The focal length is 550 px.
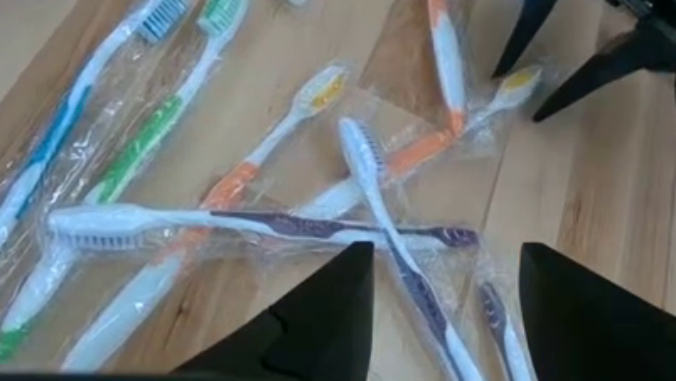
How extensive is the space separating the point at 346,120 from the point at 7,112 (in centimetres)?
13.8

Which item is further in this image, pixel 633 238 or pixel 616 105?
pixel 616 105

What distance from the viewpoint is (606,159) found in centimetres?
31.2

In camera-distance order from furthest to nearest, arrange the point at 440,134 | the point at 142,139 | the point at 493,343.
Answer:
the point at 440,134
the point at 493,343
the point at 142,139

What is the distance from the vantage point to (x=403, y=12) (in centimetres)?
30.2

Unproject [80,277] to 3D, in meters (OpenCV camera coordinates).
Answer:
(-0.097, 0.033, 0.221)

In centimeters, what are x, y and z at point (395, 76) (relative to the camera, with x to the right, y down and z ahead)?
(3.1, -6.1, 28.8)

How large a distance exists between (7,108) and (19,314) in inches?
3.27

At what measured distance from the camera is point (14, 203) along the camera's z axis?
216mm

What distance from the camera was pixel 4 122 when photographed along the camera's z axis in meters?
0.232

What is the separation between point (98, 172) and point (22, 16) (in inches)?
3.11

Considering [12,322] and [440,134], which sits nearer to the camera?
[12,322]

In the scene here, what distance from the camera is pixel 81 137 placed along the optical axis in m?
0.233

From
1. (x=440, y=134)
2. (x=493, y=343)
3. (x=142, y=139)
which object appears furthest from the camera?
(x=440, y=134)

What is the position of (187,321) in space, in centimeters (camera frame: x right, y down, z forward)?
(-5.9, 5.2, 22.8)

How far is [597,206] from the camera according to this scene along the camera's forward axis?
0.301m

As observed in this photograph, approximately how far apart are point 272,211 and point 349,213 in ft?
0.114

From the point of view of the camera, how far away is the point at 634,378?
6.1cm

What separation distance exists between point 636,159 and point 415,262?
0.567ft

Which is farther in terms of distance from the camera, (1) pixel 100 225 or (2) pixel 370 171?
(2) pixel 370 171

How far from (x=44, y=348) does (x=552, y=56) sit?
29.8 cm

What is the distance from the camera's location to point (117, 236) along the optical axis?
0.697ft

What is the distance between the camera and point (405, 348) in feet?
0.813
